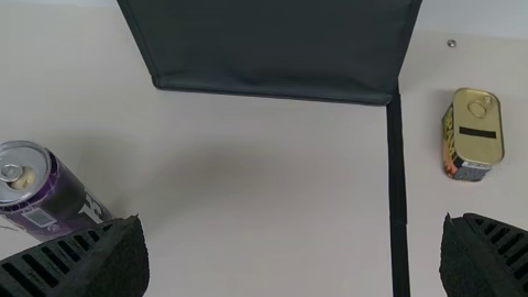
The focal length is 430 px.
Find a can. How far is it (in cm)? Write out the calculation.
Pixel: (40, 198)
Opposite edges: (12, 222), (66, 167)
Size in the image = √((66 - 12)² + (222 - 167)²) = 77 px
True size ≈ 5.3 cm
Distance = focal length × true size / size in the image = 430 × 5.3 / 77 = 29.6 cm
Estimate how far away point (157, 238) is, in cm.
44.7
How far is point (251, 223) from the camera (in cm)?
46.2
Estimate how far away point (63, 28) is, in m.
0.56
